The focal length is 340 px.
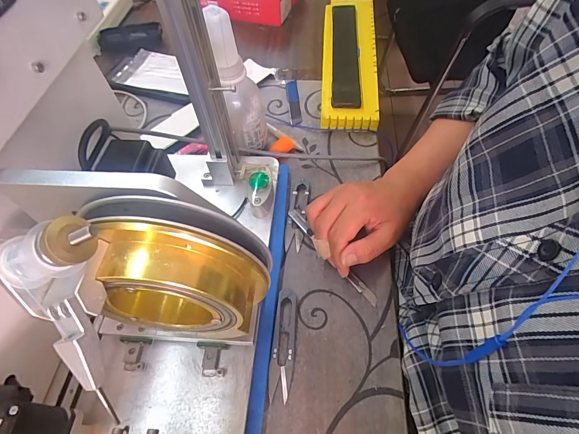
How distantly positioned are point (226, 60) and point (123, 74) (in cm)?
28.5

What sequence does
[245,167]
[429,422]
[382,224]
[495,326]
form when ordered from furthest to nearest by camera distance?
[245,167] > [382,224] > [429,422] > [495,326]

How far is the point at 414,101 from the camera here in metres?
1.38

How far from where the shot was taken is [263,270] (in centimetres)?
20.3

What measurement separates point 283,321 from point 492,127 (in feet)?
0.81

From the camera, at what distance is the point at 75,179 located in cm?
18.3

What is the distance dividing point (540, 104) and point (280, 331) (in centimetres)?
27.9

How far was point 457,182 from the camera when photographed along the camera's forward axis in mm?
255

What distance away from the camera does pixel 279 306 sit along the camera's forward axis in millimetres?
347

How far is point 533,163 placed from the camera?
211mm

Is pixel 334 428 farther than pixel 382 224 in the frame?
No

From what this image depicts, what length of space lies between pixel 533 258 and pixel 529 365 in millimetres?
58

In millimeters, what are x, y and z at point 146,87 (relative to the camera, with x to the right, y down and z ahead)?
(-228, -206, 550)

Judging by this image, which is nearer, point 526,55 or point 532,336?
point 532,336

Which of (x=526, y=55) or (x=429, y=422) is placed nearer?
(x=526, y=55)

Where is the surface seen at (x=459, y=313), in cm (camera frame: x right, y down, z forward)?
(11.7, 6.7, 23.1)

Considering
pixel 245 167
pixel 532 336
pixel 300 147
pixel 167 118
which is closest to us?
pixel 532 336

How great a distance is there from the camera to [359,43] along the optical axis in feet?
1.82

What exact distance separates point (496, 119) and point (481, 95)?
17.1cm

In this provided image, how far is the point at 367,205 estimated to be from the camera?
333 mm

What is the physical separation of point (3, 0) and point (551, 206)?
0.35 metres

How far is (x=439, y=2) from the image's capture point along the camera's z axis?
97.4cm

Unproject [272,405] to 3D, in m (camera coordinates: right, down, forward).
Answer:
(-0.015, 0.169, 0.304)
